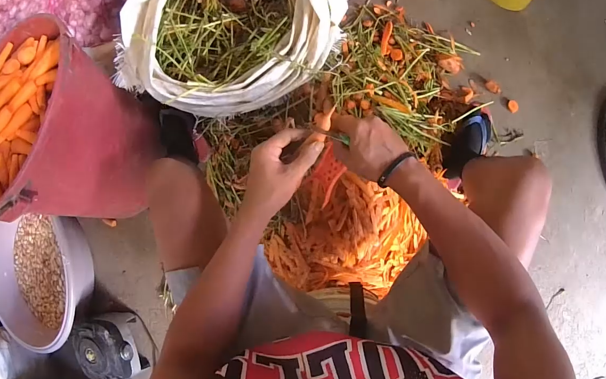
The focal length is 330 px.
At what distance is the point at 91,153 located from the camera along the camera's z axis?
0.61 meters

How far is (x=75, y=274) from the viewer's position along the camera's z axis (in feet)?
2.57

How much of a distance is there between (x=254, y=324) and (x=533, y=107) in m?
1.11

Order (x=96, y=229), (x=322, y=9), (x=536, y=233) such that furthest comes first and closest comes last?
(x=96, y=229)
(x=322, y=9)
(x=536, y=233)

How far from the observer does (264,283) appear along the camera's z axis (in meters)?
0.49

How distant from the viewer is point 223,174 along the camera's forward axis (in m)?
0.93

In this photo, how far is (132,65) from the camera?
0.67 meters

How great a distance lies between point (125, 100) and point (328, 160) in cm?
56.7

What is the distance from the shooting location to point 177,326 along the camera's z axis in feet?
1.15

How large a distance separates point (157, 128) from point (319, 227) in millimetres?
592

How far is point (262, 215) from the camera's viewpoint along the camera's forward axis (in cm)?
42.2

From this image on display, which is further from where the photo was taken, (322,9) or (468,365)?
(322,9)

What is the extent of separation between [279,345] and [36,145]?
0.51 m

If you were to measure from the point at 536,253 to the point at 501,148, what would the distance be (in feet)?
1.23

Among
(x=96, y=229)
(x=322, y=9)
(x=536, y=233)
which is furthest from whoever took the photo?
(x=96, y=229)

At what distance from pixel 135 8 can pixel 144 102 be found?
0.995ft

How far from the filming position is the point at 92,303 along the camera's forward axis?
89.7 cm

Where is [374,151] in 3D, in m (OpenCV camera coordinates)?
(0.092, -0.048, 0.414)

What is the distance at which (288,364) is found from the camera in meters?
0.35

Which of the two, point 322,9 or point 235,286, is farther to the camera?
point 322,9

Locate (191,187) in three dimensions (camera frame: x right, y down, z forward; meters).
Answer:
(-0.169, -0.001, 0.481)

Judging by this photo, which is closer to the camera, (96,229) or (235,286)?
(235,286)

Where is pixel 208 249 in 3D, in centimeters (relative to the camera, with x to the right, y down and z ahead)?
(-14.6, 9.5, 49.1)
